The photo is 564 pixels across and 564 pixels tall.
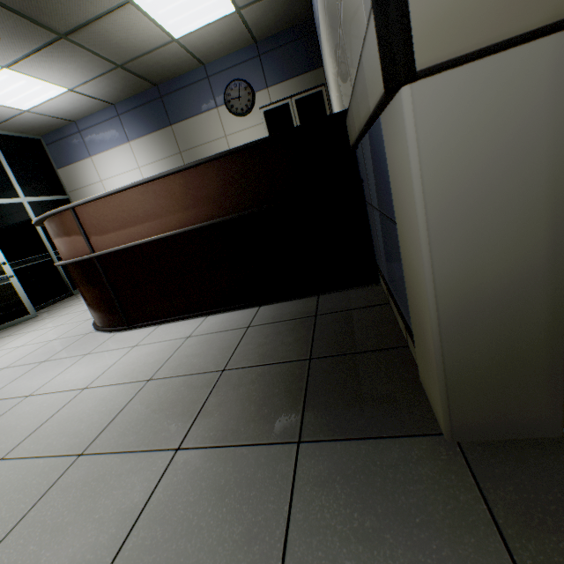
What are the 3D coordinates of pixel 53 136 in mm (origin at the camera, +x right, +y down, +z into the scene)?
(-4840, -3087, 5969)

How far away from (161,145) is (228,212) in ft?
15.0

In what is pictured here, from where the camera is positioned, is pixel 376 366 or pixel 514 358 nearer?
pixel 514 358

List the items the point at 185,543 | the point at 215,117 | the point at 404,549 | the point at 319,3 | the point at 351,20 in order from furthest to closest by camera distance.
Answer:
the point at 215,117
the point at 319,3
the point at 351,20
the point at 185,543
the point at 404,549

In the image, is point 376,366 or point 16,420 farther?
point 16,420

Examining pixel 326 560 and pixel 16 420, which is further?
pixel 16 420

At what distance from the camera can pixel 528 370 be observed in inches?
29.0

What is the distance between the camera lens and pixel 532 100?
55 centimetres

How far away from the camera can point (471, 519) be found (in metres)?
0.67

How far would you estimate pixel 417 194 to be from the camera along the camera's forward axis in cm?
65

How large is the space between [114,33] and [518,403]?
535cm

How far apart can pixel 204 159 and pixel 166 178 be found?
1.26ft

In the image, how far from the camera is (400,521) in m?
0.70

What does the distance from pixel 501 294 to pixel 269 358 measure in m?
1.15

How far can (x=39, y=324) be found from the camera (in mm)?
4109

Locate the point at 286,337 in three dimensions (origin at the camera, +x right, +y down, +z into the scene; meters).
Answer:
(0.03, 0.34, 1.75)

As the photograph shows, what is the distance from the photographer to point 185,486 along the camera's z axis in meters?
0.96

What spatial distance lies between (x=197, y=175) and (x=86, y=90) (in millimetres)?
4463

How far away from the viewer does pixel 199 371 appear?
164 centimetres

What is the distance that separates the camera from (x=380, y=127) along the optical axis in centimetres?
104

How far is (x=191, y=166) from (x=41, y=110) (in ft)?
16.9

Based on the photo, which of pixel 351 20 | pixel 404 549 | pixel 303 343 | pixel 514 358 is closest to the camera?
pixel 404 549

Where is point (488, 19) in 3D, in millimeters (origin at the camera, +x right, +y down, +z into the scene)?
(373, -473, 509)
